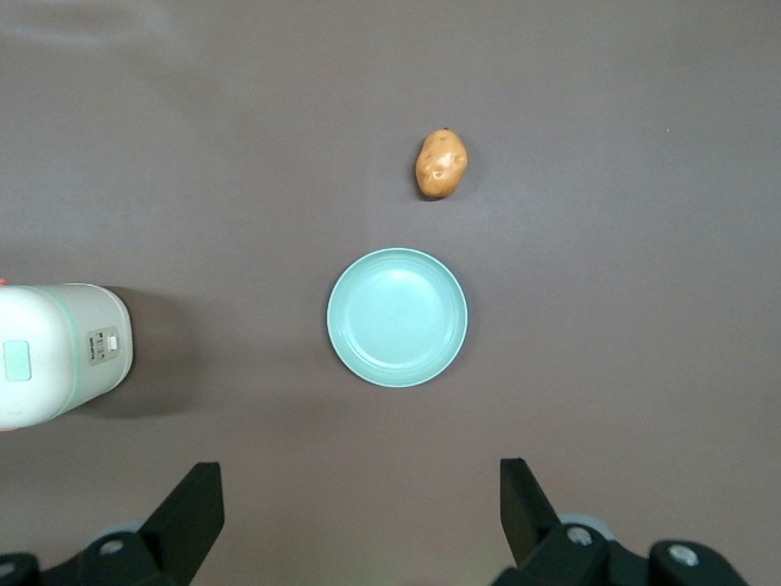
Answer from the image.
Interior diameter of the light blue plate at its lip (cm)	18
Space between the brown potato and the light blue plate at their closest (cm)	8
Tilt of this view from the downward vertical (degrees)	3
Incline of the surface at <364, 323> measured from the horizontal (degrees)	1
